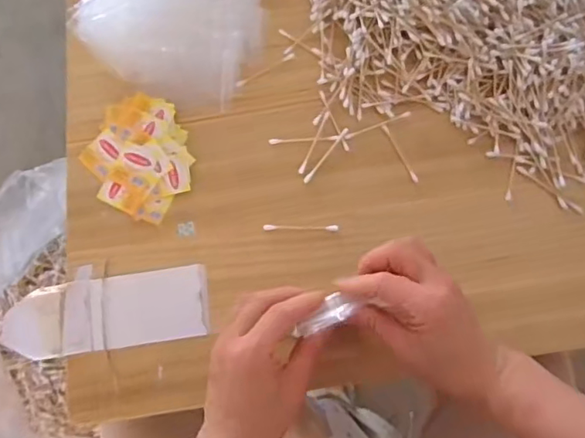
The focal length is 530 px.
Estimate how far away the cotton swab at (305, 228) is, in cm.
49.6
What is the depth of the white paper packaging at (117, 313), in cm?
48.1
